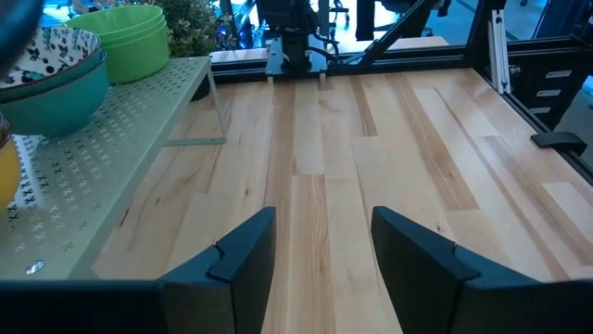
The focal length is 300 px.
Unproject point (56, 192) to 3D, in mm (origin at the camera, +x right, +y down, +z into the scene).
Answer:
(-178, 16, 217)

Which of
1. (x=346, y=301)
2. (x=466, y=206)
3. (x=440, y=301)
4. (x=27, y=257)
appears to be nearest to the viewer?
(x=440, y=301)

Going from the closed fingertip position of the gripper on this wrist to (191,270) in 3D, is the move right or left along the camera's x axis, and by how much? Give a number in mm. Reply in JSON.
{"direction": "left", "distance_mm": 32}

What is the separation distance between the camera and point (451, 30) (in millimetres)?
2511

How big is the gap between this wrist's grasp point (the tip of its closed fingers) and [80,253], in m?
0.157

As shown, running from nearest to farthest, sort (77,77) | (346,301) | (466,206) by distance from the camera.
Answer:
(77,77)
(346,301)
(466,206)

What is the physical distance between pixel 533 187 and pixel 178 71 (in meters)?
0.454

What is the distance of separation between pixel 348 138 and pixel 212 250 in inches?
16.04

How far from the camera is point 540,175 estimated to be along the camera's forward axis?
0.373 metres

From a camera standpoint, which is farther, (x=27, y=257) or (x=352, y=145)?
(x=352, y=145)

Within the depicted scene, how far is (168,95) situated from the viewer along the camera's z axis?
0.319 m

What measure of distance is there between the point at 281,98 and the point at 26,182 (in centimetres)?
41.0

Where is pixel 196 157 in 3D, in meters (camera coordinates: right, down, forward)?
(-0.154, -0.020, 0.456)

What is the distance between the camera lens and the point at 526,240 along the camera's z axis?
0.308 metres

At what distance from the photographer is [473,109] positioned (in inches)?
19.57

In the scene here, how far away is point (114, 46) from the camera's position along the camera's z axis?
31.3 centimetres

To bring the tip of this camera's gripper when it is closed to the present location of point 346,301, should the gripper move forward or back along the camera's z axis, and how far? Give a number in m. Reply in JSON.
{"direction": "forward", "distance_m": 0.167}

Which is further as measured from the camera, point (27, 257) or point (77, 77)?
point (77, 77)

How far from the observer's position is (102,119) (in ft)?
0.959

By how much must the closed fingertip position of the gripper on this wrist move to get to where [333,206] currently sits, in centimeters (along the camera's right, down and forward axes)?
(3.2, 2.5, 25.4)

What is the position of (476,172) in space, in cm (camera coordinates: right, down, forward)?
(23.2, 0.2, 38.8)

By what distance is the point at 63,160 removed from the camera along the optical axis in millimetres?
245

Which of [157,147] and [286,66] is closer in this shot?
[157,147]

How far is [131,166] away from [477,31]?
2.085 feet

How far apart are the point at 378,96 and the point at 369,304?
38.5 centimetres

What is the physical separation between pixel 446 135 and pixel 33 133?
0.485 metres

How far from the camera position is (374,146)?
44.3 cm
